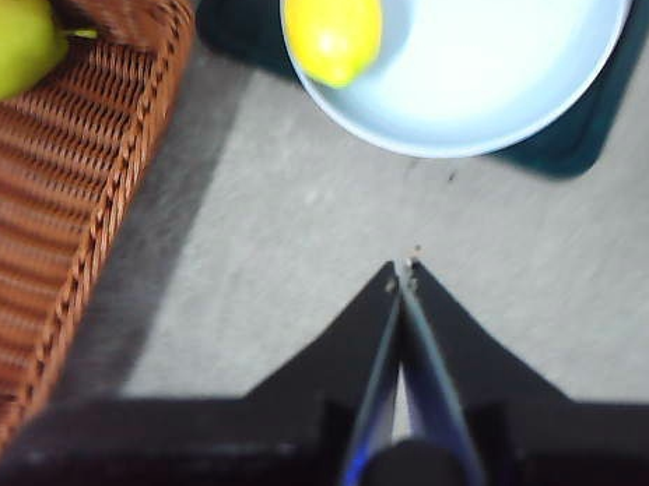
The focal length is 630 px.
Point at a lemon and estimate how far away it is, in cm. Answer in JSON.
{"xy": [330, 3], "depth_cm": 33.6}
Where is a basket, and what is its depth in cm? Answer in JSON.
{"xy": [45, 165], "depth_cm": 39.2}
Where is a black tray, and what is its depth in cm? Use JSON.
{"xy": [238, 17], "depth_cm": 40.4}
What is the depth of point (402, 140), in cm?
35.6
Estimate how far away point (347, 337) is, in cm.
9.5
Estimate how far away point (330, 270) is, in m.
0.375
